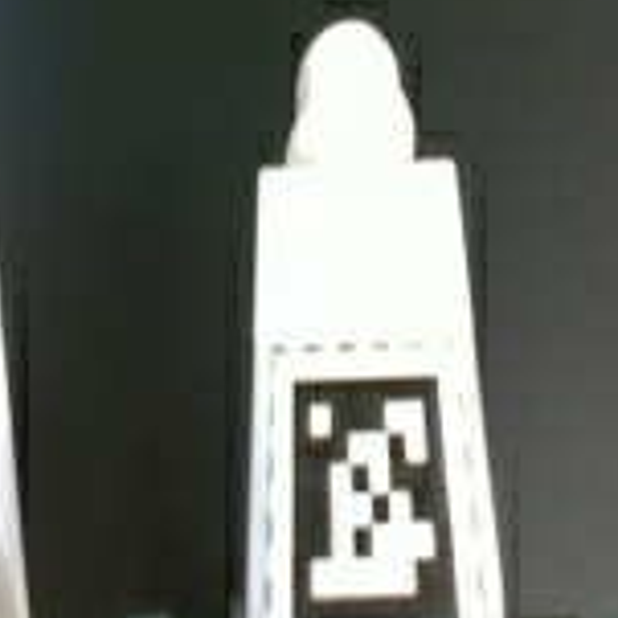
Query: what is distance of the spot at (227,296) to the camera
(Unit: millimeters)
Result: Depth: 192 mm.
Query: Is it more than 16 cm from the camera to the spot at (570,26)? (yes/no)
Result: yes
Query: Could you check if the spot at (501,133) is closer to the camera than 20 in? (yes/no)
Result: yes
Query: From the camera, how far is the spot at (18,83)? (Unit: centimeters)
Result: The camera is 22.3 cm from the spot at (18,83).
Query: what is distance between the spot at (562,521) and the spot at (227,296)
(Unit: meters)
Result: Close to 0.100 m.
